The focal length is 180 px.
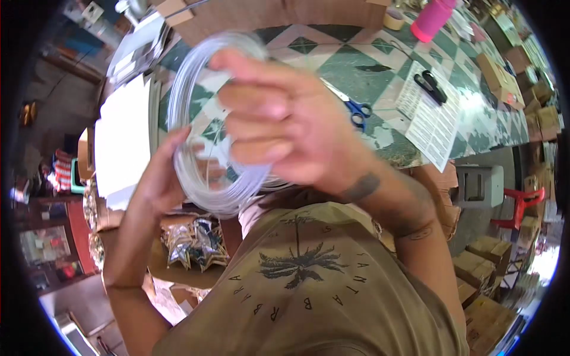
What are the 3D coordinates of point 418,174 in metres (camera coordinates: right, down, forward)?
(0.793, 0.007, 0.926)

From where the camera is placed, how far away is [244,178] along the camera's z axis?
0.446 feet

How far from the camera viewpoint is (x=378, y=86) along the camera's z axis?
0.41 meters

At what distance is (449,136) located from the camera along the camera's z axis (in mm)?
381

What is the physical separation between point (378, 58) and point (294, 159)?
1.601 ft

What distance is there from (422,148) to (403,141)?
6.7 centimetres

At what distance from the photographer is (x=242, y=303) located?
0.569 feet

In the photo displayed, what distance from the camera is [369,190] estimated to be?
7.07 inches

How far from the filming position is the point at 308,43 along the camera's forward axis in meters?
0.42

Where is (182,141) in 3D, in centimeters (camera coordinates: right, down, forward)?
(-14.0, -4.2, 20.5)

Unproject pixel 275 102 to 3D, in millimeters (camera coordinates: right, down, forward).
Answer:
(-9, -43, 106)

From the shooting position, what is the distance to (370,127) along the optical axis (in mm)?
405

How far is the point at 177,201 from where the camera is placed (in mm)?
230

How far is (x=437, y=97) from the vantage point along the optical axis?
1.199 ft
